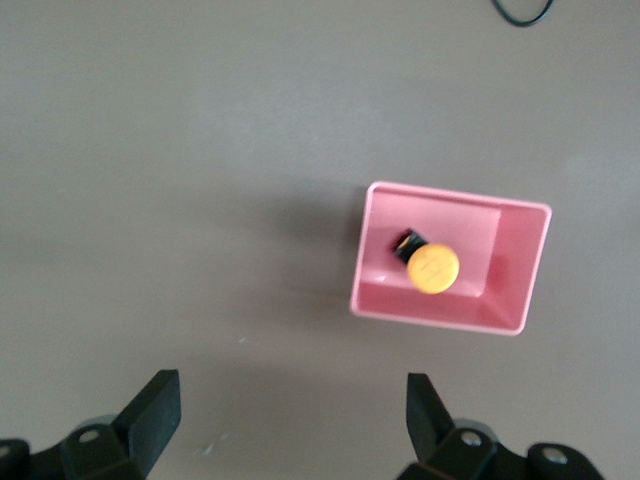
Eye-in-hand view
Quick check: is the pink bin at (496, 235) more than 20 cm away from the fingertips on the gripper, as the crow flies? Yes or no? Yes
Relative to the gripper, is the yellow button positioned on the left or the right in this image? right
